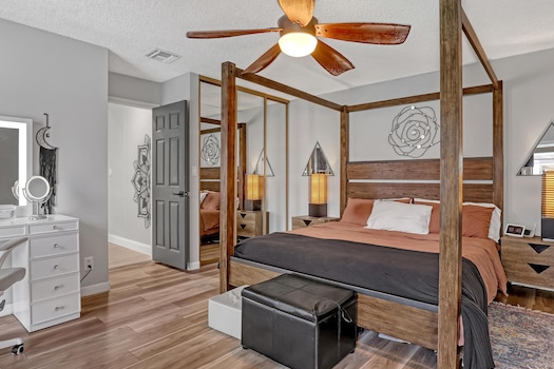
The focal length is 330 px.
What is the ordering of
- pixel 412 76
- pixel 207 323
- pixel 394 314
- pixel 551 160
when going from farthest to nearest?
pixel 412 76 → pixel 551 160 → pixel 207 323 → pixel 394 314

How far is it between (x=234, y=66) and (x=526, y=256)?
3.35m

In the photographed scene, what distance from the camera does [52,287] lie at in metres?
2.81

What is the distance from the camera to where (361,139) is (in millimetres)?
4773

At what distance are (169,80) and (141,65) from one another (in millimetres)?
635

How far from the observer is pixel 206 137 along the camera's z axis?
4.65m

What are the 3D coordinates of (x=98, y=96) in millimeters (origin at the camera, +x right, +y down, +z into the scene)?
(-1892, -940, 3542)

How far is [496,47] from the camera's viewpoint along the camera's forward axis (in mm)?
3382

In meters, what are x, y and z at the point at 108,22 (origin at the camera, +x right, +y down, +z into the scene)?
(-1.50, -1.45, 2.95)

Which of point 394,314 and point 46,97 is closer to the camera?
point 394,314

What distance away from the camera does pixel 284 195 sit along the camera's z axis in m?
5.60

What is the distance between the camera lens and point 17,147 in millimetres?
3124

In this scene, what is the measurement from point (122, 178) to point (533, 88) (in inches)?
242

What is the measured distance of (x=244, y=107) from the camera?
5651 mm

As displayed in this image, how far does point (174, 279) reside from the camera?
4022 mm

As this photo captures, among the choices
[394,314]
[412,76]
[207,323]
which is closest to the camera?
[394,314]

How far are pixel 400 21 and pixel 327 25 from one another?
1.05m

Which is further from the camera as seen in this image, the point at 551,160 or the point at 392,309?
the point at 551,160

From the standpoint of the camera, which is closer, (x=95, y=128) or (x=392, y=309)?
(x=392, y=309)

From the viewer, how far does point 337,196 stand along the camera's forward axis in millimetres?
5070

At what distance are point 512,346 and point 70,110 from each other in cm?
437

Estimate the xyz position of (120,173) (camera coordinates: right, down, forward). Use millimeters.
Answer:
(-2807, -205, 6024)

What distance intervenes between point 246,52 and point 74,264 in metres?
2.69
